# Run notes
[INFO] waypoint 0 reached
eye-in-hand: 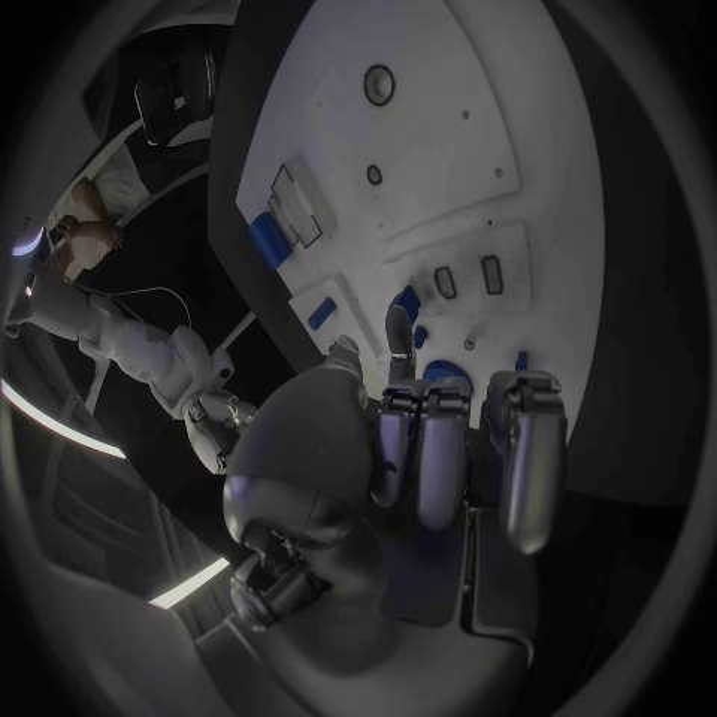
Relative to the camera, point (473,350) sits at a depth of 6.9 inches.
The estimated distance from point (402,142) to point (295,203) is 4.7 inches.
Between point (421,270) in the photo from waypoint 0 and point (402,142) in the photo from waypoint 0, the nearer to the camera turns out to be point (402,142) in the photo from waypoint 0.
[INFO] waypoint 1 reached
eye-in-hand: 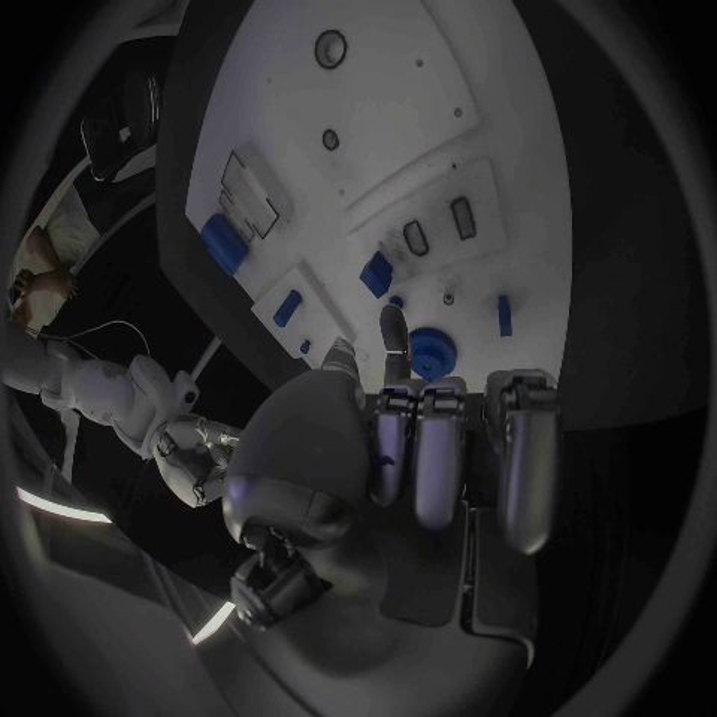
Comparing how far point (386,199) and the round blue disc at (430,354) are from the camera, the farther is the round blue disc at (430,354).
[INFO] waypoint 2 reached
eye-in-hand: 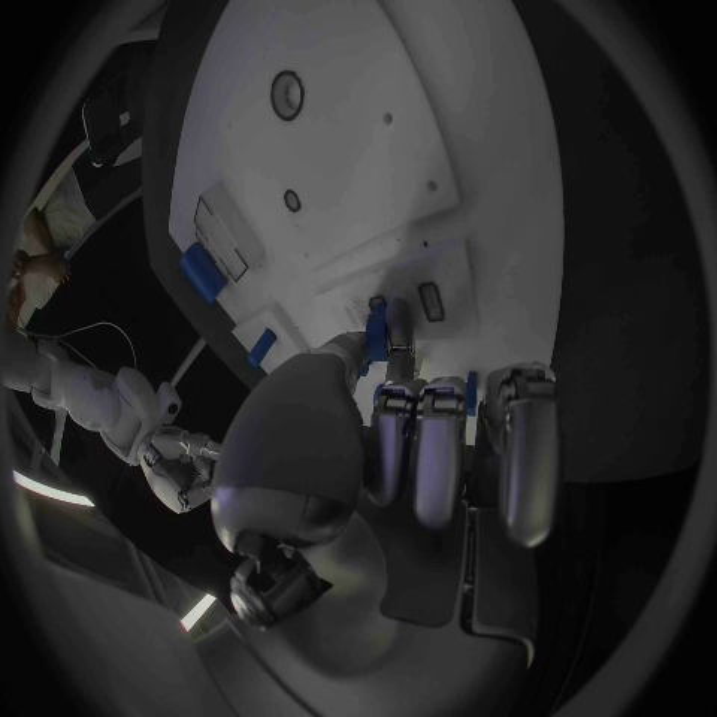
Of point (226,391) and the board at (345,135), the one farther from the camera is point (226,391).
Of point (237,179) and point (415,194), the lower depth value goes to point (415,194).
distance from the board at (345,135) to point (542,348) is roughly 6.2 inches
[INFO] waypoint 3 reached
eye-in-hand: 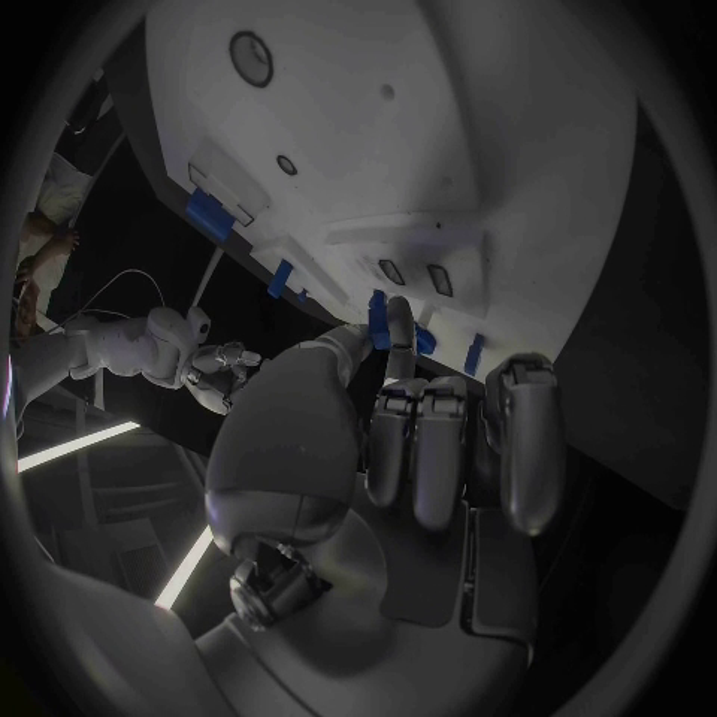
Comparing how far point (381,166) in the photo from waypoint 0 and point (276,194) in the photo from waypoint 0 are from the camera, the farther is point (276,194) in the photo from waypoint 0.
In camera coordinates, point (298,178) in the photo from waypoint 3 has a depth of 3.7 inches.
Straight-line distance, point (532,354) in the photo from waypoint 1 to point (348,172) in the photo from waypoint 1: 8.4 inches.
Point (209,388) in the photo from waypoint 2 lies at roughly 34.8 inches from the camera.
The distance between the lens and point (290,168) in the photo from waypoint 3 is 3.5 inches.
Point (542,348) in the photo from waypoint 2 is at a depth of 4.2 inches.
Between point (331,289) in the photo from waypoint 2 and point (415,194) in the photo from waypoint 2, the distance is 3.3 inches.
